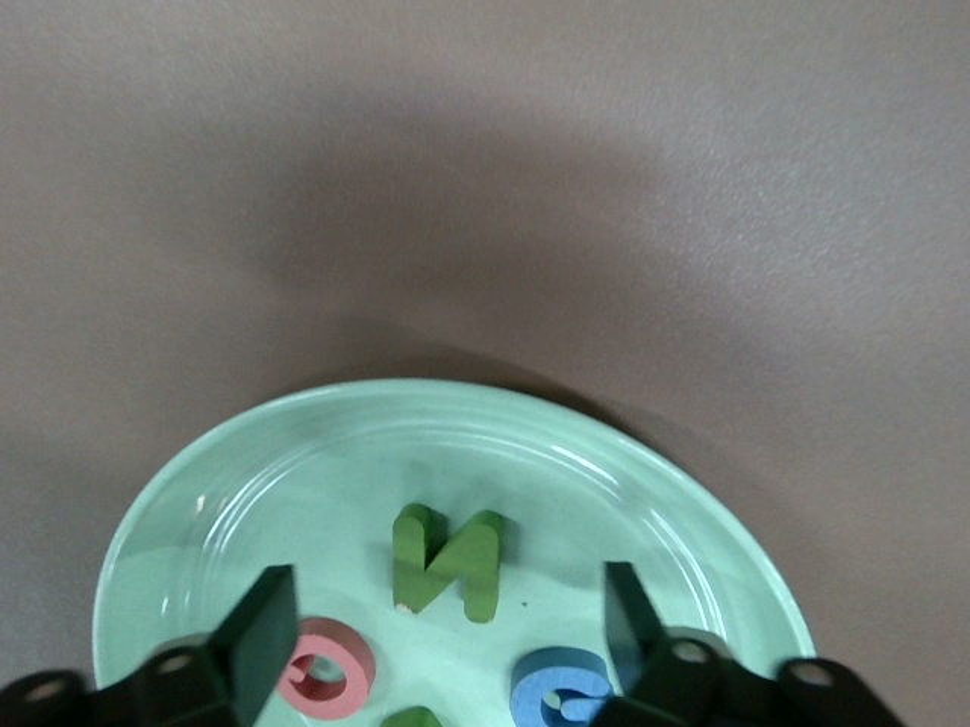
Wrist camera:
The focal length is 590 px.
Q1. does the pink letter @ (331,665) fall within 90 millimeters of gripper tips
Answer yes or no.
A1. Yes.

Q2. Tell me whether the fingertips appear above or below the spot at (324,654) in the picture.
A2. Above.

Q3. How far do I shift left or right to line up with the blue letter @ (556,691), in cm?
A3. 3.1 centimeters right.

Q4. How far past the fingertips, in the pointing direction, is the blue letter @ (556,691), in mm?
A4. 6 millimeters.

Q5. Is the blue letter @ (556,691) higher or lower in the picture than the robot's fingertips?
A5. Lower.

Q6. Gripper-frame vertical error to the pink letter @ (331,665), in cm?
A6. 3.7 centimeters down.

